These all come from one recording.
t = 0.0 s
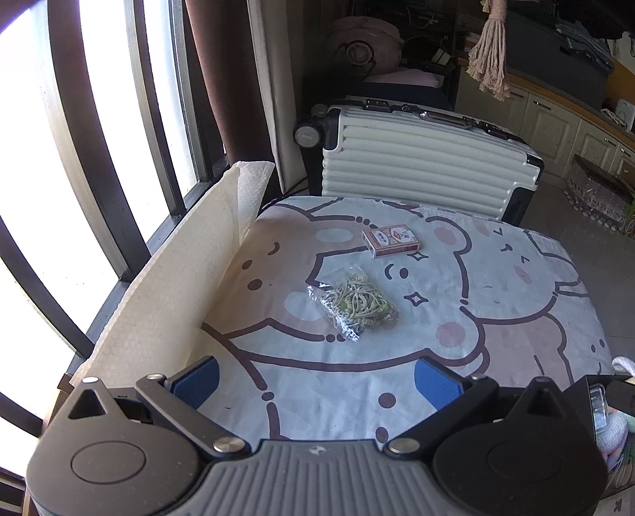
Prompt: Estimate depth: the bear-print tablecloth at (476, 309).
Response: The camera is 413 millimetres from the bear-print tablecloth at (476, 309).

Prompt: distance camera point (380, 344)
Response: I'd say 380 millimetres.

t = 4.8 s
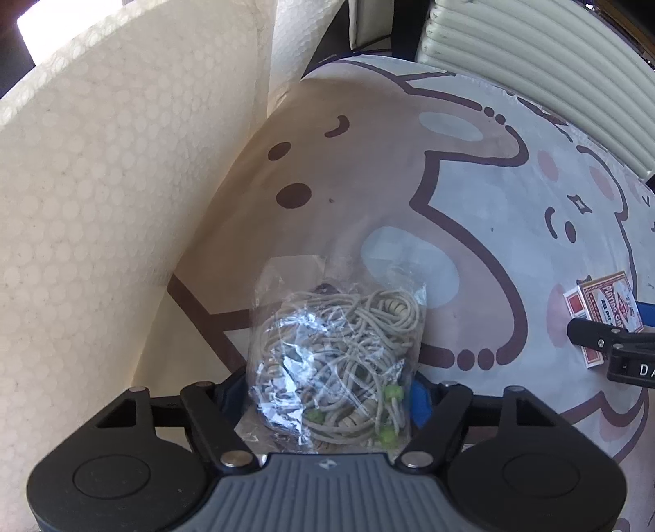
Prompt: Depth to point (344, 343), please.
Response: The depth is 136 millimetres.

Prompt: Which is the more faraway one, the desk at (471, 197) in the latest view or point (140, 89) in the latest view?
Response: The desk at (471, 197) in the latest view, by depth.

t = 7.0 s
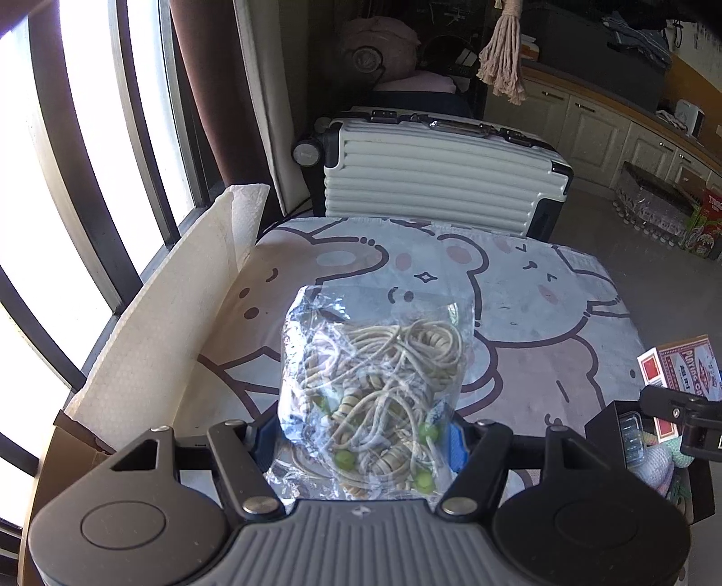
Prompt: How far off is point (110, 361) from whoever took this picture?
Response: It's about 262 millimetres away.

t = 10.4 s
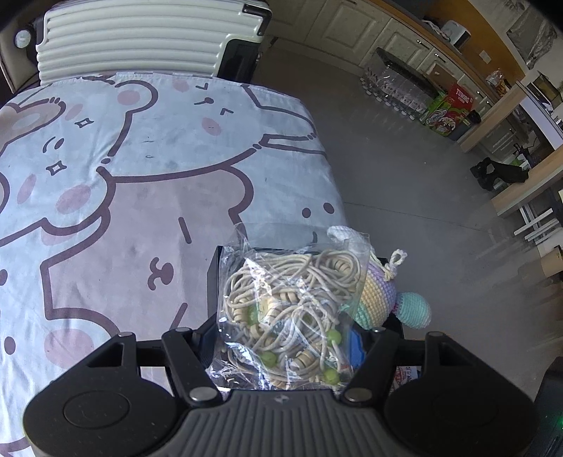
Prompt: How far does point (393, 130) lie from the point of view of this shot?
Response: I'd estimate 1014 millimetres.

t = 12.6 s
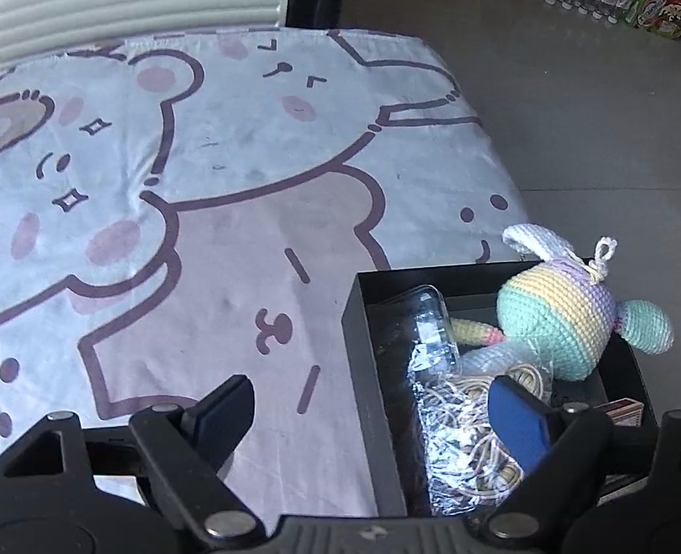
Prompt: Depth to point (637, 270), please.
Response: That's 658 millimetres.

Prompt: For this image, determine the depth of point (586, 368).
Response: It's 293 millimetres away.

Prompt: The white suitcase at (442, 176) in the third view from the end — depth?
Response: Close to 553 millimetres.

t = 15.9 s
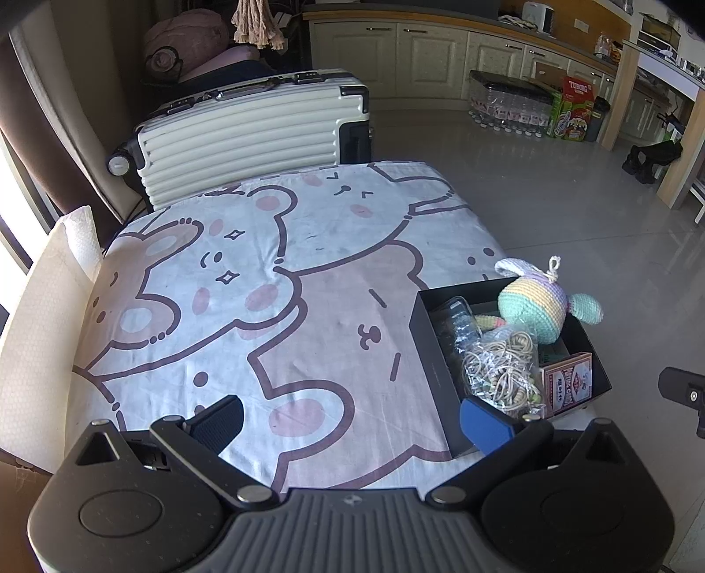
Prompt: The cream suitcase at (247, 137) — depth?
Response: I'd estimate 532 millimetres.

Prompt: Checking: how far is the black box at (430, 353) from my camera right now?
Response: I'd estimate 343 millimetres.

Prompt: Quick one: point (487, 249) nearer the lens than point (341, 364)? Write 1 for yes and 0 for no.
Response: 0

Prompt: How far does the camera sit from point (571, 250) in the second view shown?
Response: 193 millimetres, roughly.

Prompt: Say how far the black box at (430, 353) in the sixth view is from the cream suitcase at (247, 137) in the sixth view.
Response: I get 512 millimetres.

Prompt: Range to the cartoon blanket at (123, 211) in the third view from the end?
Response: Close to 266 millimetres.

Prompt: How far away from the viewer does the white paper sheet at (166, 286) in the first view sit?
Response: 302 millimetres.

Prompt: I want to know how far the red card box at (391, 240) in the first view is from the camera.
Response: Looks like 497 millimetres.

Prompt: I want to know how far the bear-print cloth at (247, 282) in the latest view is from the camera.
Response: I'd say 457 millimetres.

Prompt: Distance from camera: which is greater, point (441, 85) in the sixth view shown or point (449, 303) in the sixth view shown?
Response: Probably point (441, 85) in the sixth view shown.

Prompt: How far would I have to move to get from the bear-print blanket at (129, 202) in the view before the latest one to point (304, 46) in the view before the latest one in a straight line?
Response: Around 296 millimetres.

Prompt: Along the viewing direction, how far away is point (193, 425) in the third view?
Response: Approximately 372 millimetres.

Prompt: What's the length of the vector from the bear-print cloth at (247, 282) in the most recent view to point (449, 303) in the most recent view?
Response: I'd say 279 millimetres.

